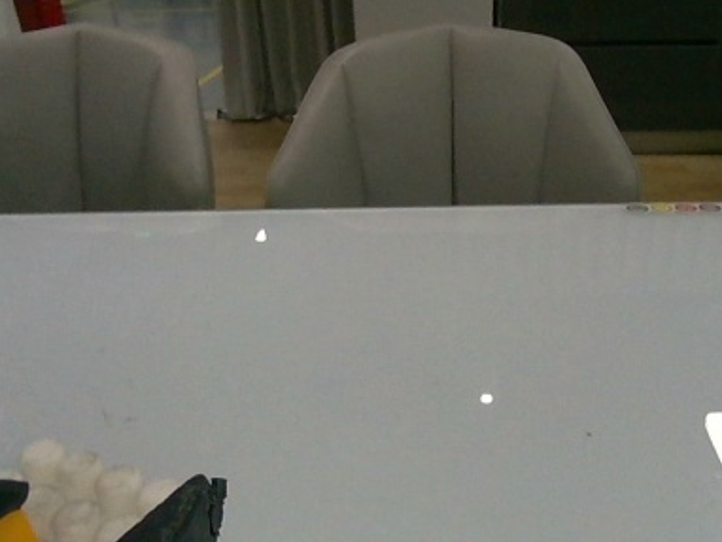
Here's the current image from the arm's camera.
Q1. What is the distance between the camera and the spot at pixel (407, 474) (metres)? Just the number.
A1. 0.489

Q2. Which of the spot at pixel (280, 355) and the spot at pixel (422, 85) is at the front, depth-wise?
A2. spot at pixel (280, 355)

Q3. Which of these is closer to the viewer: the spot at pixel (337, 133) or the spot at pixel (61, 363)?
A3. spot at pixel (61, 363)

